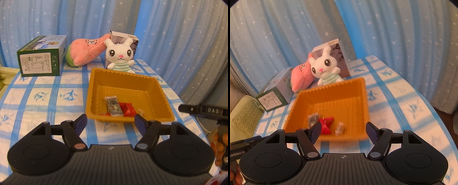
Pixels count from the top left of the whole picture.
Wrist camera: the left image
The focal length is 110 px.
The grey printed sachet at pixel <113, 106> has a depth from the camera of 33 centimetres.
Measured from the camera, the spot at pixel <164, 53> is 71 centimetres away.
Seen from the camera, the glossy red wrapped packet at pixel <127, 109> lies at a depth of 32 centimetres.
